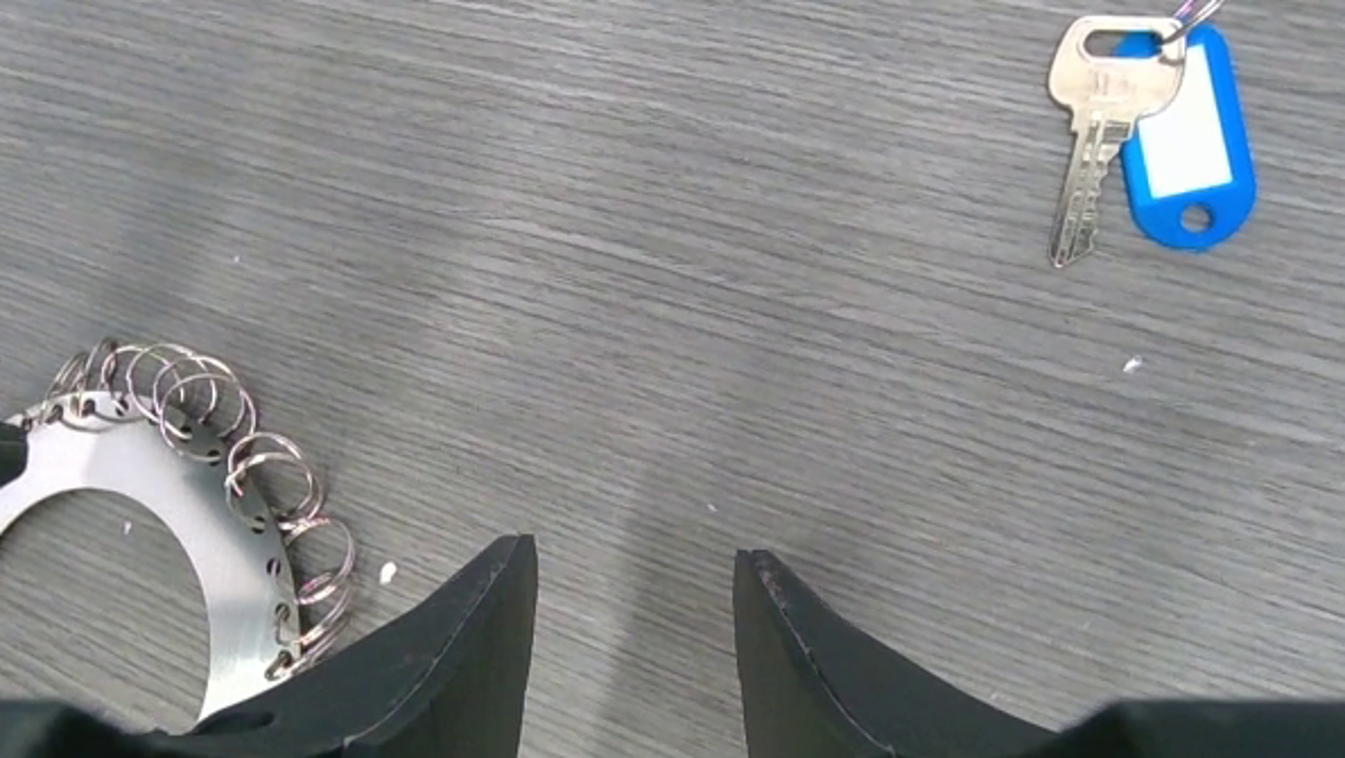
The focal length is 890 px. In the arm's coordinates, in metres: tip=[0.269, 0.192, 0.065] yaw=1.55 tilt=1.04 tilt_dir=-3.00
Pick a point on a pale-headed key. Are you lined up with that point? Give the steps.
Pale-headed key: pixel (1111, 91)
Going straight down, the gripper lands at: (693, 574)
Gap right in the image ≈ 0.090 m
Gap up in the image ≈ 0.099 m
Image right, in the arm's axes = (cos(yaw), sin(yaw)) = (cos(1.55), sin(1.55)) = (0.021, 1.000)
Image up, in the arm's axes = (-sin(yaw), cos(yaw)) = (-1.000, 0.021)
Move = gap right · image right + gap up · image up = 0.090 · (0.021, 1.000) + 0.099 · (-1.000, 0.021) = (-0.097, 0.092) m
Goal = tip + move = (0.269, 0.192) + (-0.097, 0.092) = (0.172, 0.284) m
Distance to move = √((-0.097)² + 0.092²) = 0.134 m
Lined up (within 0.02 m)? 0.134 ≥ 0.02, so no
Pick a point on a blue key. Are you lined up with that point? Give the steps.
Blue key: pixel (1187, 152)
Going straight down, the gripper lands at: (693, 574)
Gap right in the image ≈ 0.103 m
Gap up in the image ≈ 0.083 m
Image right, in the arm's axes = (cos(yaw), sin(yaw)) = (cos(1.55), sin(1.55)) = (0.021, 1.000)
Image up, in the arm's axes = (-sin(yaw), cos(yaw)) = (-1.000, 0.021)
Move = gap right · image right + gap up · image up = 0.103 · (0.021, 1.000) + 0.083 · (-1.000, 0.021) = (-0.081, 0.105) m
Goal = tip + move = (0.269, 0.192) + (-0.081, 0.105) = (0.188, 0.297) m
Distance to move = √((-0.081)² + 0.105²) = 0.133 m
Lined up (within 0.02 m)? 0.133 ≥ 0.02, so no
